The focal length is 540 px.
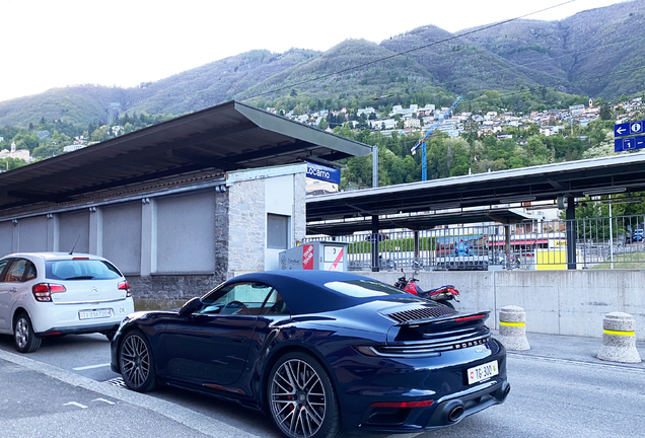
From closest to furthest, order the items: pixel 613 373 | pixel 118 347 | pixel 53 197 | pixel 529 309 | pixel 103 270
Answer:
pixel 118 347 → pixel 613 373 → pixel 103 270 → pixel 529 309 → pixel 53 197

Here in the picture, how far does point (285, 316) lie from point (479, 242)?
30.4ft

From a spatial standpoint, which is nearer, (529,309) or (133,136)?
(529,309)

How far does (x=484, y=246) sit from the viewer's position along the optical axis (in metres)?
12.7

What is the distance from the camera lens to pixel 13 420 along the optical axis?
185 inches

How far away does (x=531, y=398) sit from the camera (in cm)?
585

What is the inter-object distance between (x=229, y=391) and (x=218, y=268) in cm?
1004

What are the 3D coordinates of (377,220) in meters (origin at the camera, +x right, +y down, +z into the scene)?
(2.86, 0.08, 27.78)

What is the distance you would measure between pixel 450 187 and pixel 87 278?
1469 cm

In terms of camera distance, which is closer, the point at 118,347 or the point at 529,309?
the point at 118,347

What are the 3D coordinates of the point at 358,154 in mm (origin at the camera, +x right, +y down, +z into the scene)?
(1126, -2014, 16766)

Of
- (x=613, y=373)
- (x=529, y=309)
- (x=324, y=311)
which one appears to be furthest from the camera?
(x=529, y=309)

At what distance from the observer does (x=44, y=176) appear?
19.6m

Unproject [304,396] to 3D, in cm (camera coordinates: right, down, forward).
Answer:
(-14, 140, 423)

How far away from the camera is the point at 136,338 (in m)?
5.93

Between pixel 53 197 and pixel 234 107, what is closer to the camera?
pixel 234 107

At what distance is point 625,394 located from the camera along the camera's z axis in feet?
20.1

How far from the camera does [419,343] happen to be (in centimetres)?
399

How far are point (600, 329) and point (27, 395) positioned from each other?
9.83 metres

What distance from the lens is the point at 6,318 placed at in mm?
8742

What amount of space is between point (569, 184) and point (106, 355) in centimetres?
1683

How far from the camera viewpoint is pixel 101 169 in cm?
1855

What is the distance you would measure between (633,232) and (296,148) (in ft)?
29.5
